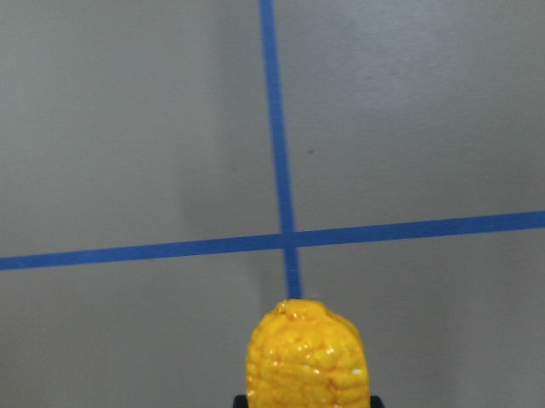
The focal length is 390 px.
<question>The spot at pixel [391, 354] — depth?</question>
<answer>about 245 mm</answer>
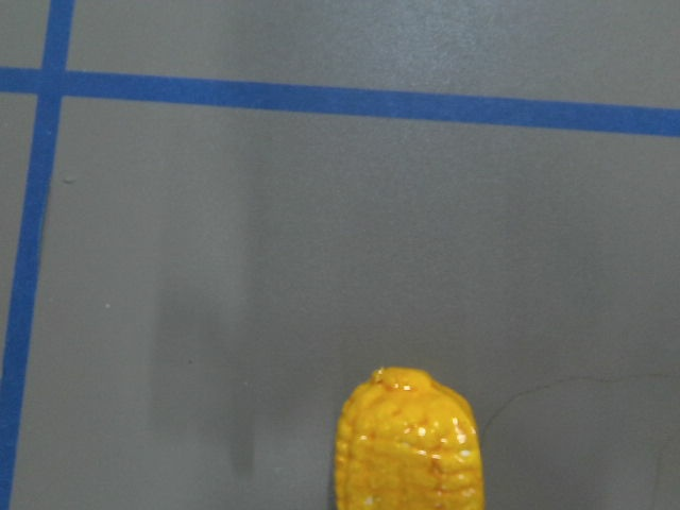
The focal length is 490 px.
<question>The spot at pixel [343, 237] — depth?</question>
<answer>about 181 mm</answer>
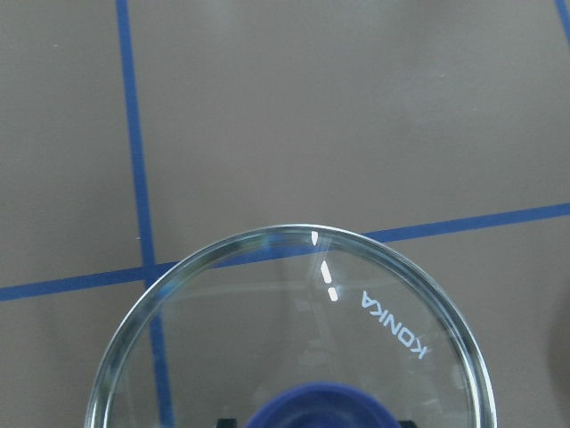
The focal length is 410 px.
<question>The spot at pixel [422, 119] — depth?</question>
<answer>about 353 mm</answer>
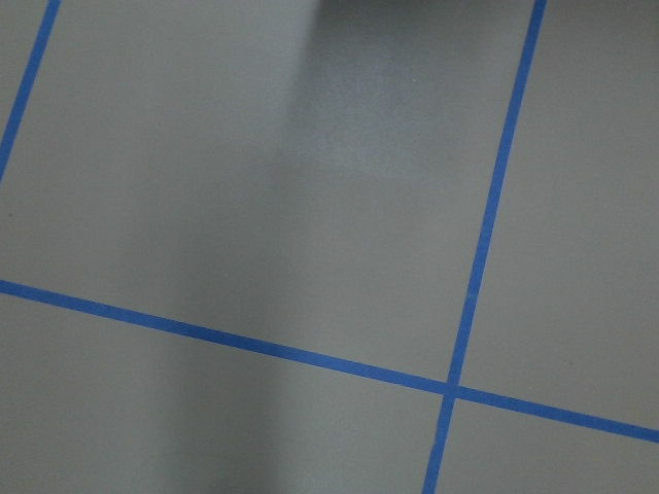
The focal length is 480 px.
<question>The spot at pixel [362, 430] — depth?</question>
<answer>about 382 mm</answer>
